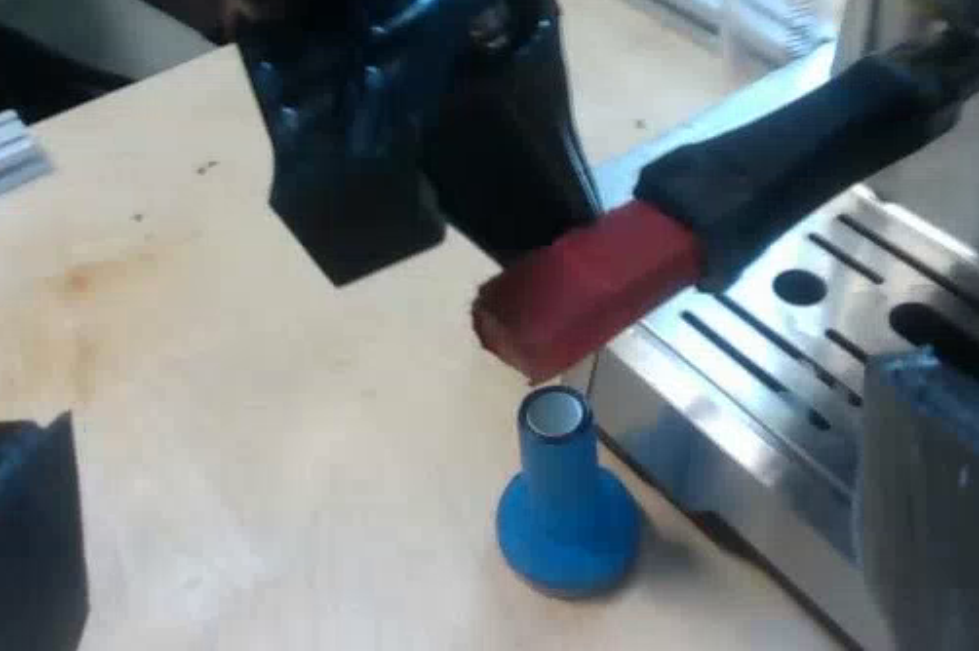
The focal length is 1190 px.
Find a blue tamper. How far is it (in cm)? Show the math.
Position in the image: (568, 505)
Edge pixels: (509, 479), (636, 508)
Apparent size = √((636 - 509)² + (508 - 479)²) = 130 px
True size ≈ 4.6 cm
Distance = focal length · true size / apparent size = 1190 · 4.6 / 130 = 42.1 cm
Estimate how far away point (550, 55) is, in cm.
23.2
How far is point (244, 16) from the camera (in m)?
0.222
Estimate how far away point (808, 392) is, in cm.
39.6
